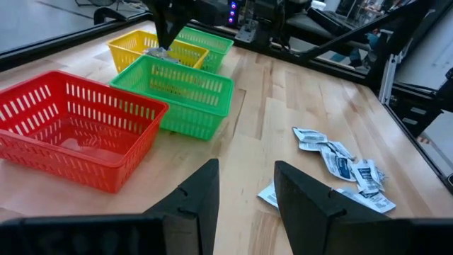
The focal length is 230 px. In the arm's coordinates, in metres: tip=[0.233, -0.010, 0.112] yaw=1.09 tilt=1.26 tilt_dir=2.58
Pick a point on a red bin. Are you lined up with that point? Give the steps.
Red bin: at (78, 127)
Where the gripper would land if lowered vertically: below the picture
Gap right in the picture ≈ -0.180 m
Gap up in the picture ≈ 0.164 m
Picture right, in the arm's axes = (cos(yaw), sin(yaw)) = (cos(1.09), sin(1.09)) = (0.462, 0.887)
Picture up, in the arm's axes = (-sin(yaw), cos(yaw)) = (-0.887, 0.462)
Move = gap right × picture right + gap up × picture up = -0.180 × (0.462, 0.887) + 0.164 × (-0.887, 0.462) = (-0.229, -0.084) m
Target = tip + move = (0.233, -0.010) + (-0.229, -0.084) = (0.004, -0.094) m
Length of the move = √((-0.229)² + (-0.084)²) = 0.244 m
Lined up (within 0.02 m)? 0.244 ≥ 0.02, so no
